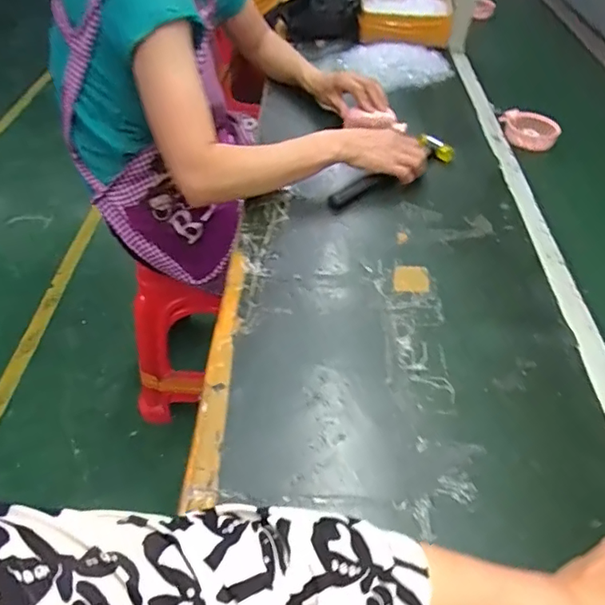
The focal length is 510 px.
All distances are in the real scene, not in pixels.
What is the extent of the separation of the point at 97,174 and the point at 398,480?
0.65 metres

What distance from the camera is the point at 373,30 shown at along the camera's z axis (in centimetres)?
105.6

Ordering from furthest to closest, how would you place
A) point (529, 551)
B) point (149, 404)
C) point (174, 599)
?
point (149, 404) > point (529, 551) > point (174, 599)

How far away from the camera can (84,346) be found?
4.903ft

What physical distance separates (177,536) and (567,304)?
1.687 ft

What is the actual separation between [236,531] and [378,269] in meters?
0.42

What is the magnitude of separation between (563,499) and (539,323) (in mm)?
199

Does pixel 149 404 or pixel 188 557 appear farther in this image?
pixel 149 404

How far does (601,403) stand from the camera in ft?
1.63

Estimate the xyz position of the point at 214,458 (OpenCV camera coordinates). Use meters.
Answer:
(-0.081, 0.143, 0.473)

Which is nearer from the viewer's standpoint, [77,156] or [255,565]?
[255,565]

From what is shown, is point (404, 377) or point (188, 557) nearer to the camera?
point (188, 557)

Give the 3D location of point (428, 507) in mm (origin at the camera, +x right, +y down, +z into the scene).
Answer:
(109, 177, 442)

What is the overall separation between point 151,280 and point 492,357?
677 mm

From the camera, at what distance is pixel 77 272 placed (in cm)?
158.2

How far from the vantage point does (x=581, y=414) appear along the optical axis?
0.49 metres

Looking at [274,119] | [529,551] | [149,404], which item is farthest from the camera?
[149,404]

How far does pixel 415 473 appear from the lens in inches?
18.20

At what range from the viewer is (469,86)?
3.138ft

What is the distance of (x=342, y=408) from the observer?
50.9cm

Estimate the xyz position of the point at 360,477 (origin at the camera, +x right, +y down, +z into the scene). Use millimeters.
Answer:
(52, 157, 458)

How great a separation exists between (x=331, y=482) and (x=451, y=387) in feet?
0.52

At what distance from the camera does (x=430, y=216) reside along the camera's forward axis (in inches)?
27.30
